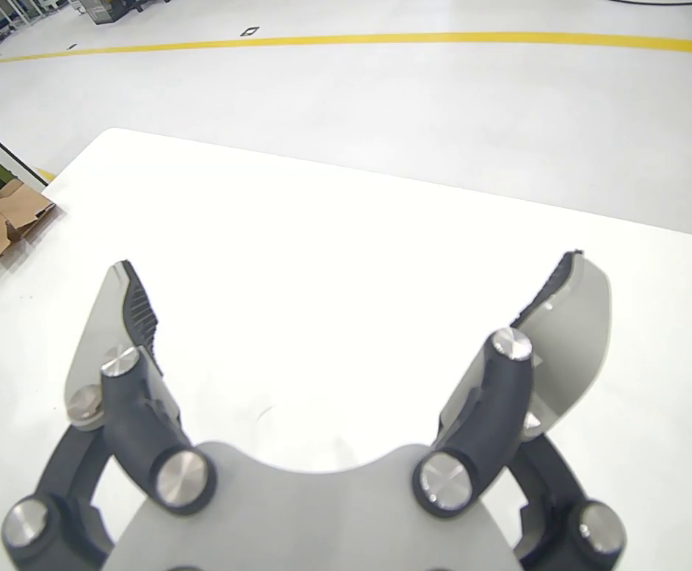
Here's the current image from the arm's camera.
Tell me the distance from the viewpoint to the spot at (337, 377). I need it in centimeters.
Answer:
33.2 centimeters.
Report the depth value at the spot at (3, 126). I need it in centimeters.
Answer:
205.7 centimeters.
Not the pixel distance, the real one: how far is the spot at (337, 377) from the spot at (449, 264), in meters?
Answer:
0.153 meters.
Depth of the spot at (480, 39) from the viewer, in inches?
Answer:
58.6 inches.
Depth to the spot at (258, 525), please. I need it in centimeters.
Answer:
5.7 centimeters.
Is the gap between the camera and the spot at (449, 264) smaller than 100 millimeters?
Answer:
No.
